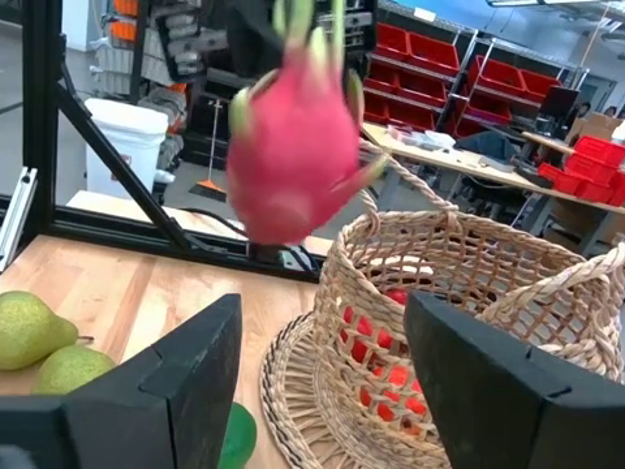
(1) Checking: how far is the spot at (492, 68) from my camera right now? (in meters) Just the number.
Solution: 4.333
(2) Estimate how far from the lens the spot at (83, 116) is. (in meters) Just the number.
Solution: 0.553
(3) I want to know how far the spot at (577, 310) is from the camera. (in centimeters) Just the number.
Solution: 50.0
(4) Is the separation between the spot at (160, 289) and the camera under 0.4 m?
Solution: no
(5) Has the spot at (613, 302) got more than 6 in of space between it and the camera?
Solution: yes
